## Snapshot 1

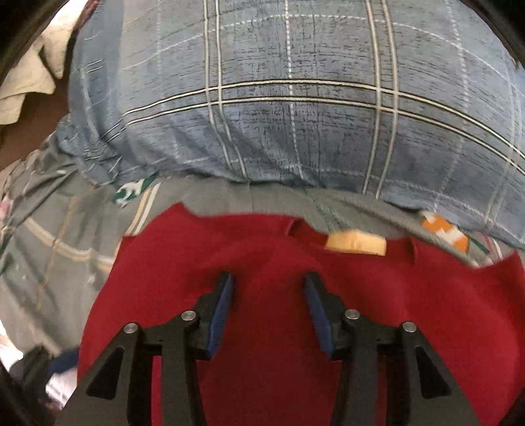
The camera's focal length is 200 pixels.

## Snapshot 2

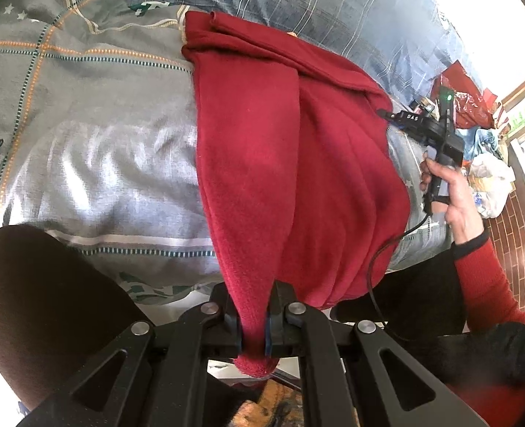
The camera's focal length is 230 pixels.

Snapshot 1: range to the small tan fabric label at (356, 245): 15 cm
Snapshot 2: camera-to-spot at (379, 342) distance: 6 cm
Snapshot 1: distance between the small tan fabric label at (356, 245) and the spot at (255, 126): 15 cm
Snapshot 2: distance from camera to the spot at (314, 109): 23 cm
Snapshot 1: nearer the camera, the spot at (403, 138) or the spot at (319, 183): the spot at (403, 138)
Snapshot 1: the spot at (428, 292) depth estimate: 11 cm
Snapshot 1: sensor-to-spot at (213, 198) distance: 25 cm
